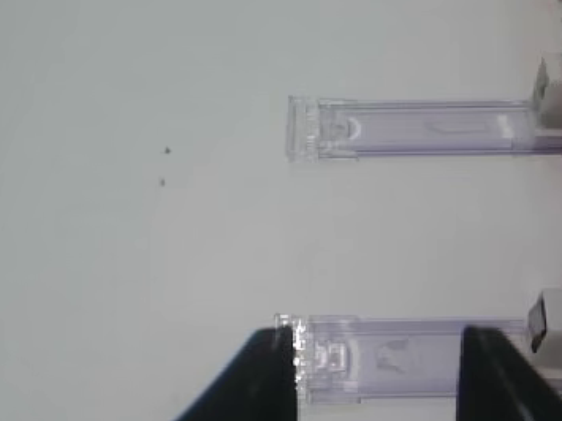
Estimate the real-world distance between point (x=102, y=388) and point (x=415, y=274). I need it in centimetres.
14.8 centimetres

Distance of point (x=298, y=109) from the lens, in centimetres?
42.8 centimetres

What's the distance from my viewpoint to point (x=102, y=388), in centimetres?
35.7 centimetres

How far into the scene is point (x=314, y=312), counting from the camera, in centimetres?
35.9 centimetres

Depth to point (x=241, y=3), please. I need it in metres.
0.484 metres

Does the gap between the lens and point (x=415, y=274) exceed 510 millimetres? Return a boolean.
false

